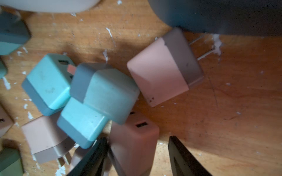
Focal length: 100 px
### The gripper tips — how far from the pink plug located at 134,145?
1.0 inches

